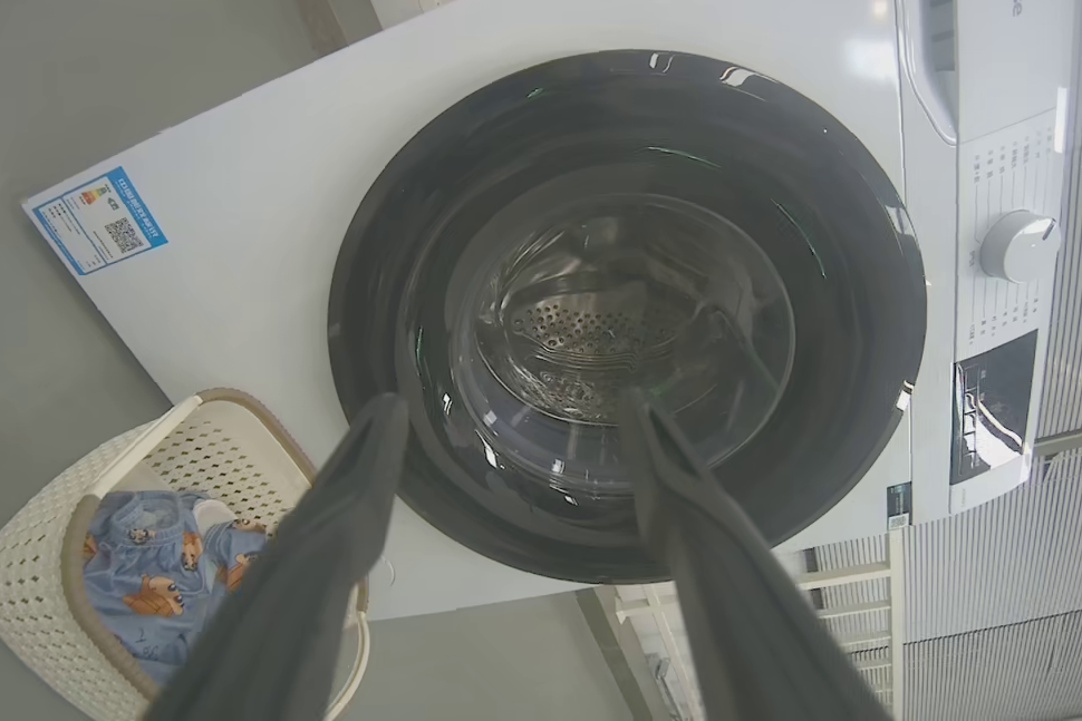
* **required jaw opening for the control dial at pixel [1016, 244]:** 0.056 m
